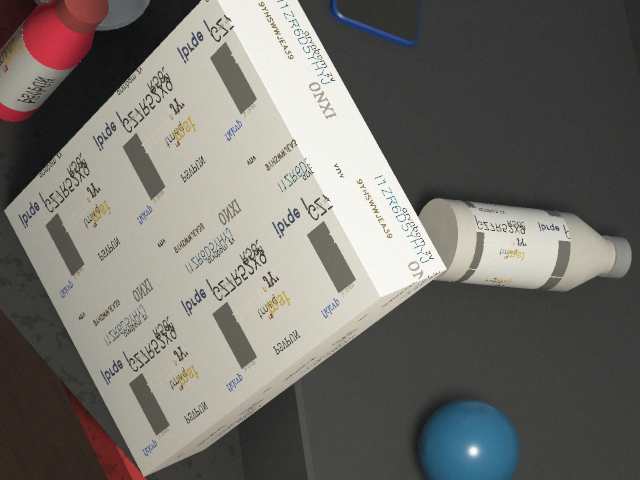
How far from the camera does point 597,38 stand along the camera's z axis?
1847 mm

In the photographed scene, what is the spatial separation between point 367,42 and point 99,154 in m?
0.360

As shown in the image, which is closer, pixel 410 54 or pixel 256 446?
pixel 256 446

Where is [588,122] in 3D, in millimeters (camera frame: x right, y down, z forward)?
(202, -88, 1805)

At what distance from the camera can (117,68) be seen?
160.8 centimetres

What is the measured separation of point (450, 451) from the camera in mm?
1546

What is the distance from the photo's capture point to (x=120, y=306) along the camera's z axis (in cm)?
145.0

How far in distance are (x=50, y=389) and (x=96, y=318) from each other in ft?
3.035

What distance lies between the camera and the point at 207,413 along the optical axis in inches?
55.70

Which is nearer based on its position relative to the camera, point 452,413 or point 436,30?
point 452,413

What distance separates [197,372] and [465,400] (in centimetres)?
23.4

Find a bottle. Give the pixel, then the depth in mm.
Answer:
[520,246], 1645 mm

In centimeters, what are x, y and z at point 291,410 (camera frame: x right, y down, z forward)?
(-1.8, 10.5, 148.0)

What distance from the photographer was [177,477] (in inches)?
59.03

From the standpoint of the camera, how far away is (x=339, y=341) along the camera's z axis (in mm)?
1351

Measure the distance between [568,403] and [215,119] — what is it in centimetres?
46.1

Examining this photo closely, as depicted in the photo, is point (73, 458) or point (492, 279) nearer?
point (492, 279)

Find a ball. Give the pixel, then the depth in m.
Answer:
[468, 443], 1.544 m

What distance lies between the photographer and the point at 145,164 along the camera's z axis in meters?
1.387
